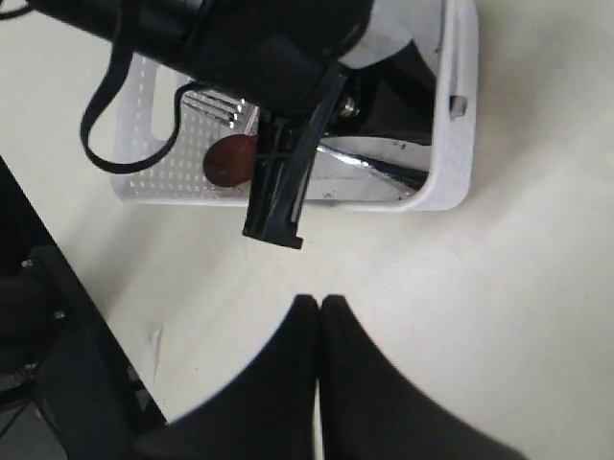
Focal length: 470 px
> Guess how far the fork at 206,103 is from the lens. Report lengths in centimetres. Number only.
38.0
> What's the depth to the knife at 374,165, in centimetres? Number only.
31.9
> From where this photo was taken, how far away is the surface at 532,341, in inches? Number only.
10.5
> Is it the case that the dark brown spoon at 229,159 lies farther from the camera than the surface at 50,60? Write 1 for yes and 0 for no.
0
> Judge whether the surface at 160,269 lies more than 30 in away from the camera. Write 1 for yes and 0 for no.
0
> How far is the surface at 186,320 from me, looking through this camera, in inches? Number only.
15.9
